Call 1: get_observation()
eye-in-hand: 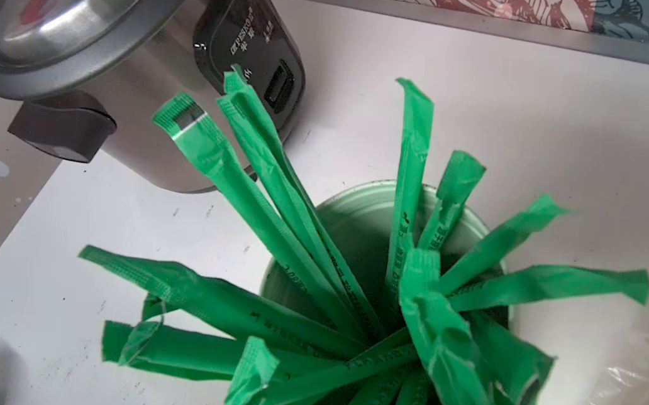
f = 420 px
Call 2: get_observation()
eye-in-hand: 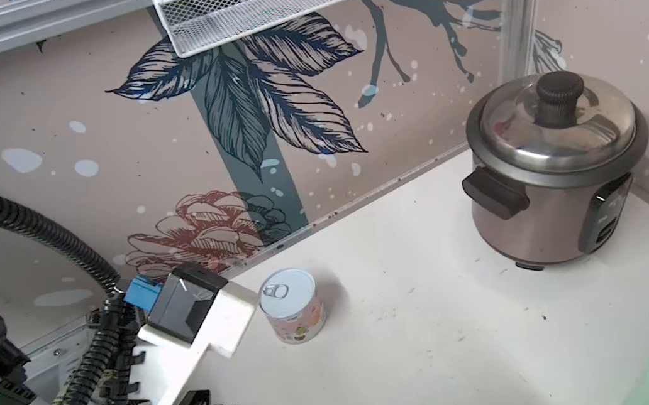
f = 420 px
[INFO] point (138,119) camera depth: 59.0cm
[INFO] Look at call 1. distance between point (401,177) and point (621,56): 30.1cm
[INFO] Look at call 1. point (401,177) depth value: 17.1cm
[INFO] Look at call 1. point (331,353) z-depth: 17.3cm
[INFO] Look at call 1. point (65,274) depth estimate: 48.0cm
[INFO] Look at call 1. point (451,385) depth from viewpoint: 9.1cm
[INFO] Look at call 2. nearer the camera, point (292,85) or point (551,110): Point (551,110)
